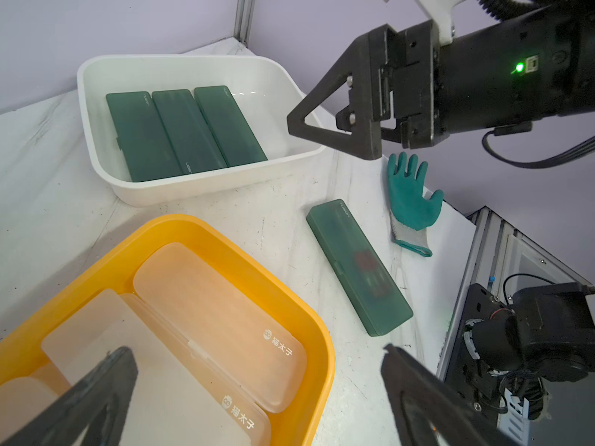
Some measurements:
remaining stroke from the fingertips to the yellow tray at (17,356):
3 inches
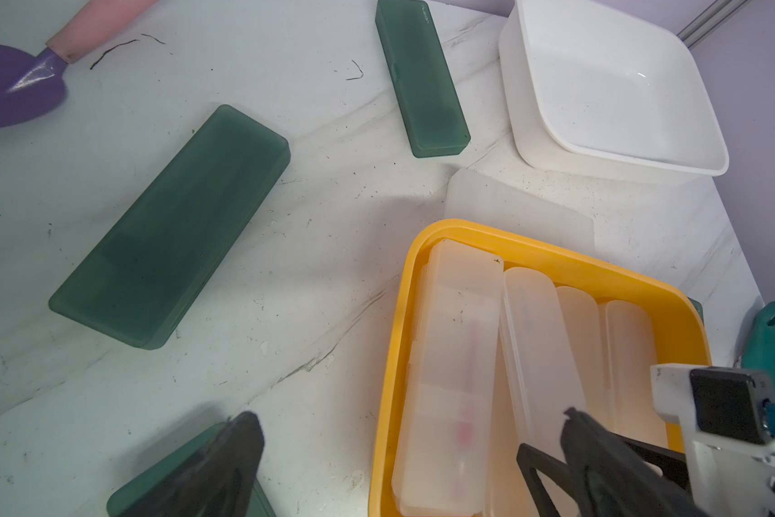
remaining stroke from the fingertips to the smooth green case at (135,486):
2 inches
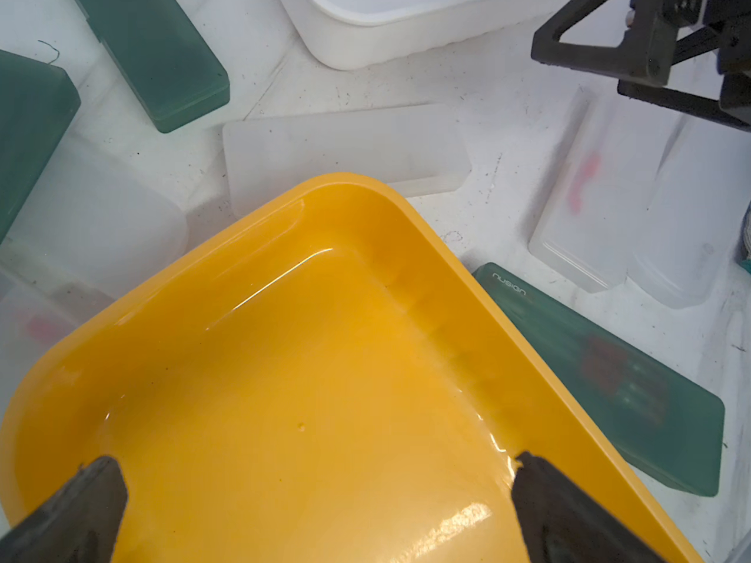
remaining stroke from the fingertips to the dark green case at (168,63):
11 inches
